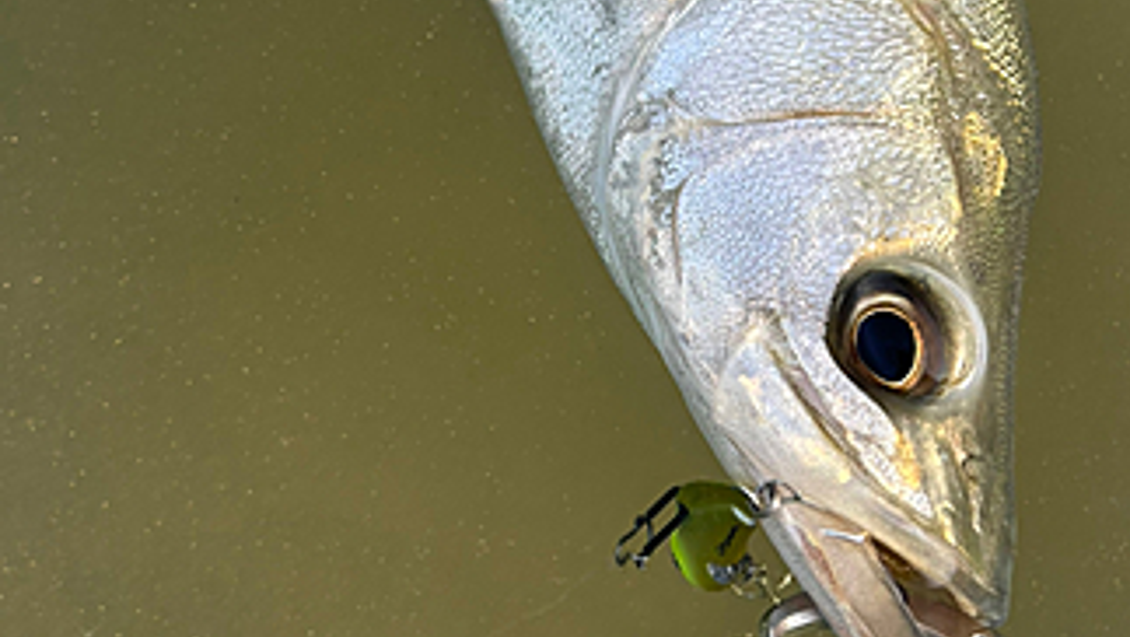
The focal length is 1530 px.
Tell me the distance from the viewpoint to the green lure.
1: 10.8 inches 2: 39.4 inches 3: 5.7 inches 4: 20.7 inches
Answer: 1
